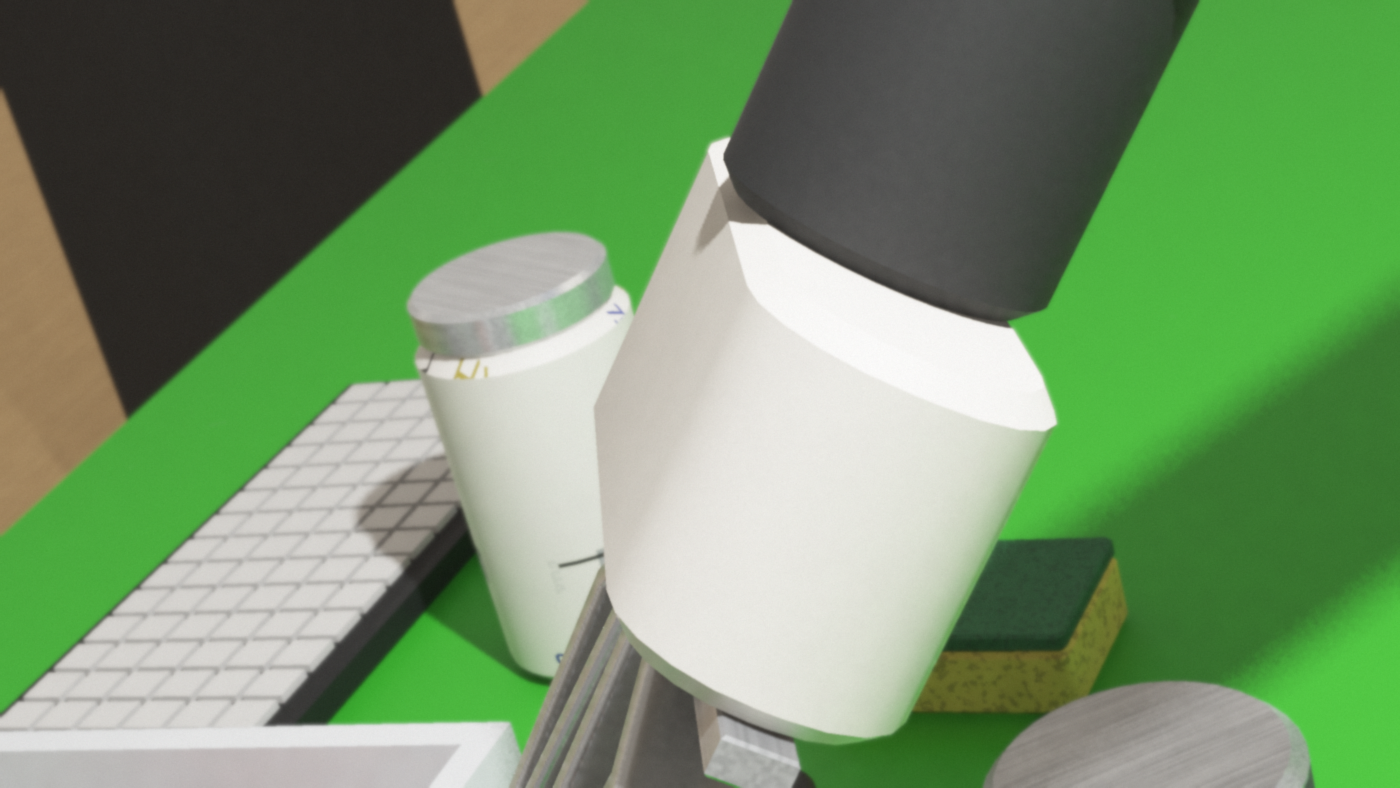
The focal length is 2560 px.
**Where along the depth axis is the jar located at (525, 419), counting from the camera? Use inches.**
Roughly 31.6 inches.

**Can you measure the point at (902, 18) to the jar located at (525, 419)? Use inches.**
Roughly 19.2 inches.

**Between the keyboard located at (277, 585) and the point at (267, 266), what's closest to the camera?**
The keyboard located at (277, 585).

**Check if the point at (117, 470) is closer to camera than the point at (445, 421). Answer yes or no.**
No.

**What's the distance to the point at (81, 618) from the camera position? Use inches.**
Roughly 39.3 inches.

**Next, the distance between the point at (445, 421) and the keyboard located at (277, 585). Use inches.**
Roughly 6.2 inches.

